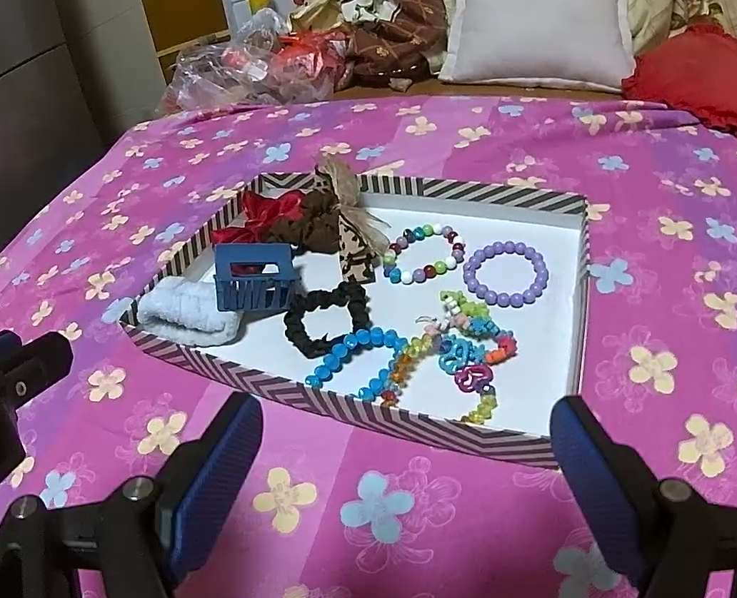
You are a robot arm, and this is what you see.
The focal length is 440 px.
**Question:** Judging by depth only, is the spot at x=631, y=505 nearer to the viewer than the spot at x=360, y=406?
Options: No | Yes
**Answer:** Yes

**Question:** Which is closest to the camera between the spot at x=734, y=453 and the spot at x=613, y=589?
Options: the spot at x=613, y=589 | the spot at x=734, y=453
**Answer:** the spot at x=613, y=589

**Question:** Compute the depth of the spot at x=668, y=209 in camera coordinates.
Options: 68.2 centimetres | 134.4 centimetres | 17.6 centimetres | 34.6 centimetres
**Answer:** 34.6 centimetres

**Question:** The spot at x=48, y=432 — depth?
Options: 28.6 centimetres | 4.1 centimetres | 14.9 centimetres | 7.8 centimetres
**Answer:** 28.6 centimetres

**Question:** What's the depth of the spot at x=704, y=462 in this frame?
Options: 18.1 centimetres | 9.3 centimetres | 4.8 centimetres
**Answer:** 18.1 centimetres

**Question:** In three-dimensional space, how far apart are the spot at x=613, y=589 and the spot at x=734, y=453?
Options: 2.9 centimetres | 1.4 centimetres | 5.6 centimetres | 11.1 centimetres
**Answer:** 11.1 centimetres

